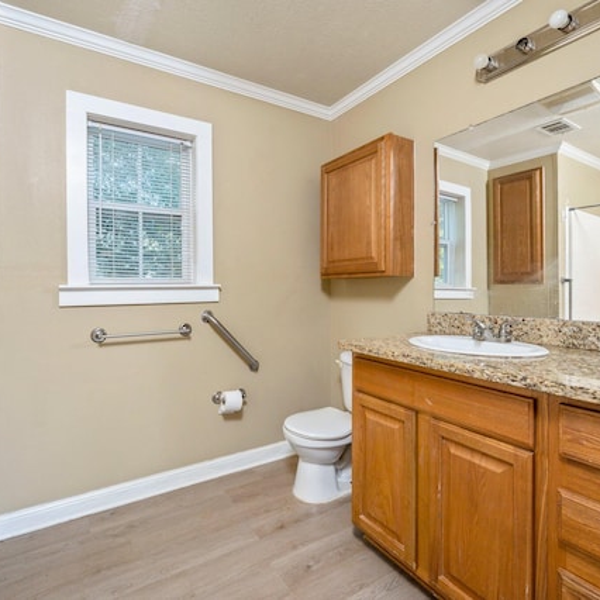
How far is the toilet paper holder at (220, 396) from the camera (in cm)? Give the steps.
Endpoints: (212, 396), (246, 396)
Physical size ≈ 21.2 cm
Apparent size = 246 - 212 = 34 px
Focal length ≈ 360 px
Distance from the camera = focal length · physical size / apparent size = 360 · 21.2 / 34 = 224.5 cm
